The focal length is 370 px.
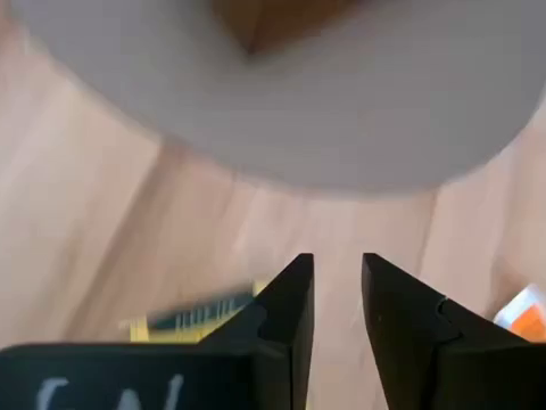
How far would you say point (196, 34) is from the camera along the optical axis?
7.13 inches

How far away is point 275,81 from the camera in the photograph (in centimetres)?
18.7

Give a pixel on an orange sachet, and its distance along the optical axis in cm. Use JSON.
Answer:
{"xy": [524, 313], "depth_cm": 19.2}

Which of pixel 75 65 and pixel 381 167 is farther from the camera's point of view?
pixel 381 167

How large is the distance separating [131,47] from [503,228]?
221 mm

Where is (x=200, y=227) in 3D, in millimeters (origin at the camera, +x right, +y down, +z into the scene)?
(-31, 10, 165)

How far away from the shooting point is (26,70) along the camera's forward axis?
161 mm

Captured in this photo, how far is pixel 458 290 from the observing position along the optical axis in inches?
7.50

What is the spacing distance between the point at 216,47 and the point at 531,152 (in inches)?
8.09

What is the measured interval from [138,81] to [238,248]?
0.087 metres

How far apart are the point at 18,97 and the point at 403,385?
0.571ft

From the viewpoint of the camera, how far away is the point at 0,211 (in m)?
0.148

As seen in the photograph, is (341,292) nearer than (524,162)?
Yes

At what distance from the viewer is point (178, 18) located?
0.180 meters

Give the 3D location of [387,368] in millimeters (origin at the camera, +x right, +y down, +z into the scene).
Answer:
(26, 37, 81)

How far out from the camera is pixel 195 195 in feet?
0.548

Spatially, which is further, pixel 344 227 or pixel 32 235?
pixel 344 227

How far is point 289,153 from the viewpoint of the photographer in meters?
0.181
